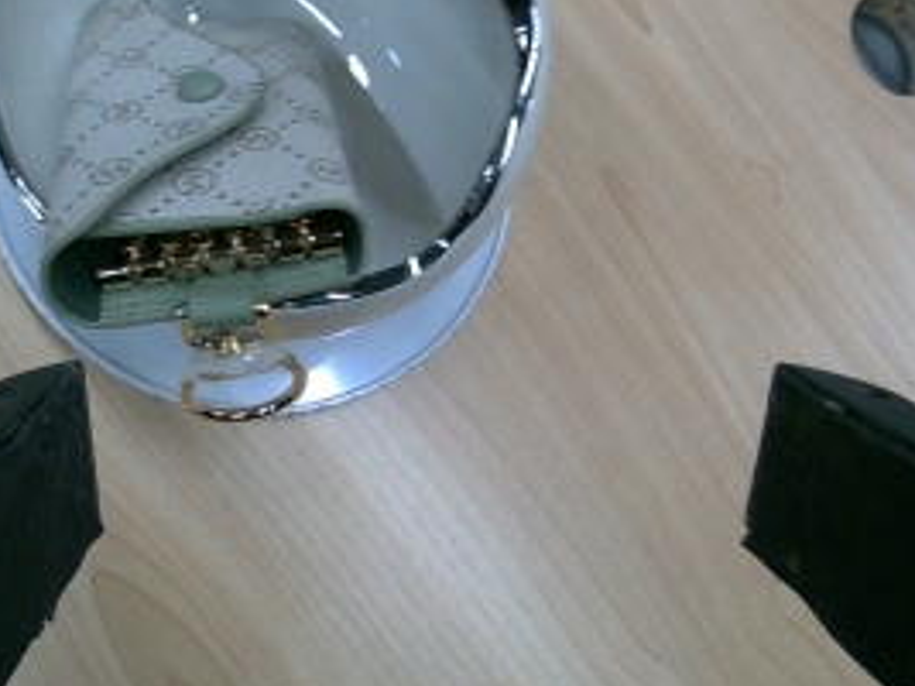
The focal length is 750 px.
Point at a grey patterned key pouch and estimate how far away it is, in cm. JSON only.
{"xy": [207, 231], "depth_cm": 14.6}
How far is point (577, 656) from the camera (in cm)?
24.8
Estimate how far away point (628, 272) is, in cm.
27.3
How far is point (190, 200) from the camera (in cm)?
14.3
